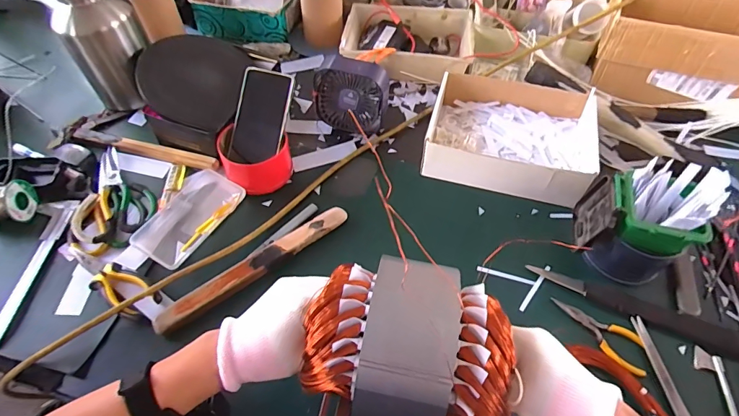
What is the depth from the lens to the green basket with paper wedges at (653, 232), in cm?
48.3
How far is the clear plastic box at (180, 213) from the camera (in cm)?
59.8
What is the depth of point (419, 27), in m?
0.78
